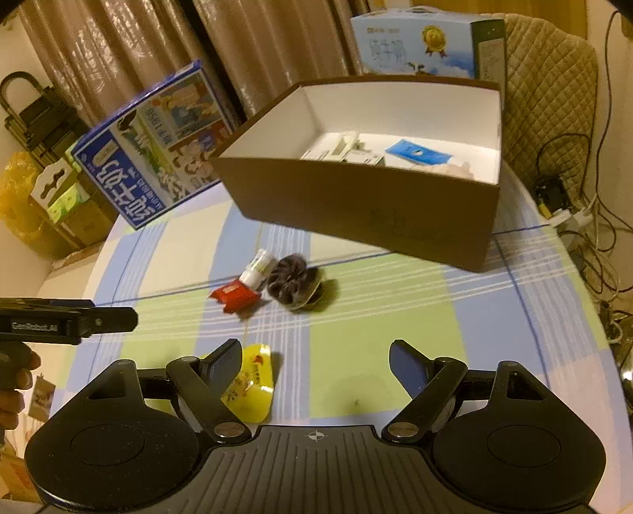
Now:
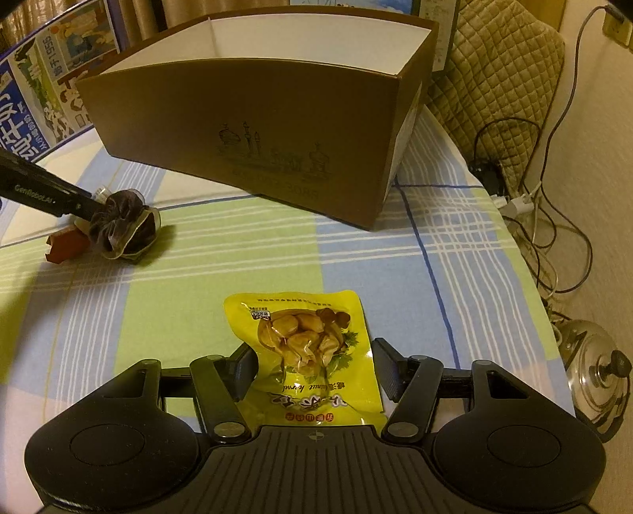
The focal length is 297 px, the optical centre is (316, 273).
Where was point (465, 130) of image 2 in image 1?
[527, 153]
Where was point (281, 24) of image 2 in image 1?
[370, 91]
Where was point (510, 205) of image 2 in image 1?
[573, 220]
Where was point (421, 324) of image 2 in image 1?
[518, 334]
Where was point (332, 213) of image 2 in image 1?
[452, 263]
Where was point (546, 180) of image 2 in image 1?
[601, 189]
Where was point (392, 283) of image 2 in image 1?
[497, 309]
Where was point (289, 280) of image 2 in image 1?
[432, 314]
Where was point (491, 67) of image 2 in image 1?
[539, 91]
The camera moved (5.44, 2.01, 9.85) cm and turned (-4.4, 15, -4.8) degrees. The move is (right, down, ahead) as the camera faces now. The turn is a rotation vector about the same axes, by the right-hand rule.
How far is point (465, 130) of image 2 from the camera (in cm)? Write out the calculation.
Match in image 1: (527, 153)
Lens distortion: too large to triangulate
Depth by eye: about 56.6 cm
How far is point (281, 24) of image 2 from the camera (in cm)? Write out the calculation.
Match in image 1: (370, 91)
Lens distortion: too large to triangulate
Depth by eye: about 29.0 cm
